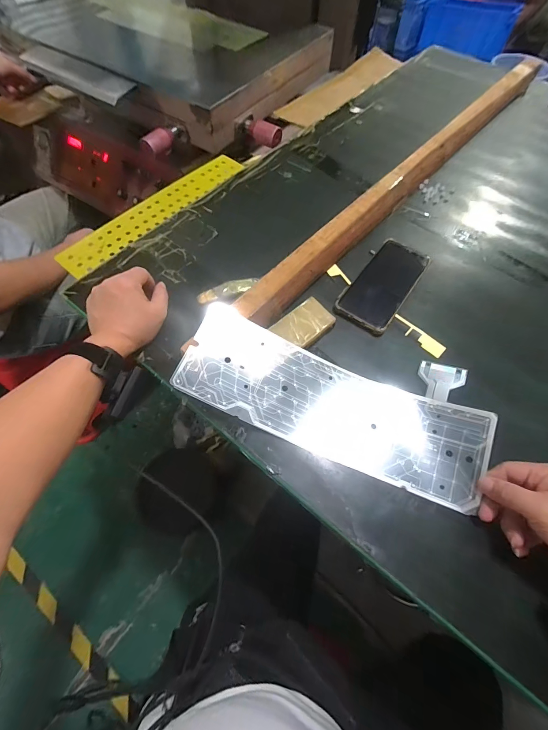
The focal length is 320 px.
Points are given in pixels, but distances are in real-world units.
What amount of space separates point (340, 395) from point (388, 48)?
115.4cm

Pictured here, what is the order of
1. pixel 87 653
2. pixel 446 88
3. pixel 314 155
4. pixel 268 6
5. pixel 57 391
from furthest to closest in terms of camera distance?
pixel 268 6, pixel 87 653, pixel 446 88, pixel 314 155, pixel 57 391

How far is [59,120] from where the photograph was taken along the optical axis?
2.926ft

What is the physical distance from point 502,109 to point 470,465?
0.831m

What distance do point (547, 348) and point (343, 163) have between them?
18.26 inches

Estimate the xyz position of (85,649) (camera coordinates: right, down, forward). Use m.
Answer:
(-0.494, 0.749, 0.847)

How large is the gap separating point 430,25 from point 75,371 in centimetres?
274.0

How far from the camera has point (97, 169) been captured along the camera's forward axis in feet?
3.029

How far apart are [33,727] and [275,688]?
0.842 metres

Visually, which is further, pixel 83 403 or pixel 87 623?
pixel 87 623

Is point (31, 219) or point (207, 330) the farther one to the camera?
point (31, 219)

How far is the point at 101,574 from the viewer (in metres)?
0.945

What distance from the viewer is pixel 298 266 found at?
0.436 m

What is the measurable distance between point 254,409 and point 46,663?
3.346 feet

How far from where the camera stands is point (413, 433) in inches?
14.71

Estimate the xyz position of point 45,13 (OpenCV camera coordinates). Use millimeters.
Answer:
(-891, -1372, 1256)

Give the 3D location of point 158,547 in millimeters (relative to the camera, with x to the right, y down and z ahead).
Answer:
(-345, 547, 964)

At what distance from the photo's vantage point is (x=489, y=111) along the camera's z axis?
0.670m

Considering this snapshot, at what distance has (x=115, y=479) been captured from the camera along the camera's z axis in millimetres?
1079

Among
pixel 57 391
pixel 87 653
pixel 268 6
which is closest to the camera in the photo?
pixel 57 391

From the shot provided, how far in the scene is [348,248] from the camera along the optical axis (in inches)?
19.48

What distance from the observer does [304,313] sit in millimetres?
424
